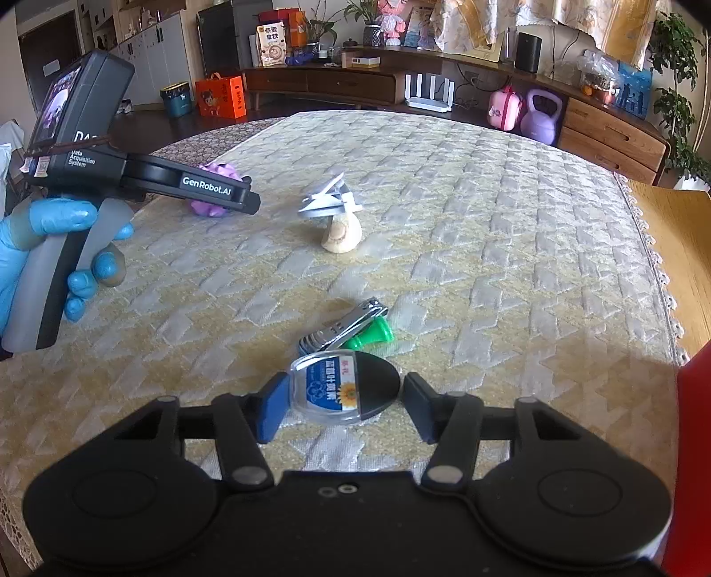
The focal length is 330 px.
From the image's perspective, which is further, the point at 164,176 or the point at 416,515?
the point at 164,176

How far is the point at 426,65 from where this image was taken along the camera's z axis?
1361 mm

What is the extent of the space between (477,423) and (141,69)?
13.063ft

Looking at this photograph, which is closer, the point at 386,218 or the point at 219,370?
the point at 219,370

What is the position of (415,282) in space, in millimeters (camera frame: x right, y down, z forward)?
(44, -14, 217)

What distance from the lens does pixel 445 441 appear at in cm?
6.8

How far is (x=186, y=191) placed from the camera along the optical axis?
174 millimetres

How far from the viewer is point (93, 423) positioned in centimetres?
14.7

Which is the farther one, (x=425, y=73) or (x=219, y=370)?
(x=425, y=73)

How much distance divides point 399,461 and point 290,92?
2.180 metres

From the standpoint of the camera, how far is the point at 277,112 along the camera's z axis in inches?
74.96

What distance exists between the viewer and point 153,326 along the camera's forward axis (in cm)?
19.7

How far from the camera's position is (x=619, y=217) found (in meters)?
0.281

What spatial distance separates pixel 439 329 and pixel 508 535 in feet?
0.520

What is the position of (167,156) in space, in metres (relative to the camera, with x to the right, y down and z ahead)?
(-0.275, -0.223, 0.412)

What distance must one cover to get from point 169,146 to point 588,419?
618 mm

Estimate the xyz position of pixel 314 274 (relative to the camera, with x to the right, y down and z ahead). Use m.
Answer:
(-0.024, -0.020, 0.225)

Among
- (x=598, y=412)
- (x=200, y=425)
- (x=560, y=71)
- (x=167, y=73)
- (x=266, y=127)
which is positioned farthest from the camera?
(x=167, y=73)

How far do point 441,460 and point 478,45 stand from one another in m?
1.848

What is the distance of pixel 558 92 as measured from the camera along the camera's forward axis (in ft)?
3.318

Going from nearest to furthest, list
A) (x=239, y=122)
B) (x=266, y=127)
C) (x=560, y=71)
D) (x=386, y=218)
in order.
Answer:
(x=386, y=218) → (x=266, y=127) → (x=560, y=71) → (x=239, y=122)

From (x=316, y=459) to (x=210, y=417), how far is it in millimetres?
78

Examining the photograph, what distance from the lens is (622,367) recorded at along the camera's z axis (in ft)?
0.537
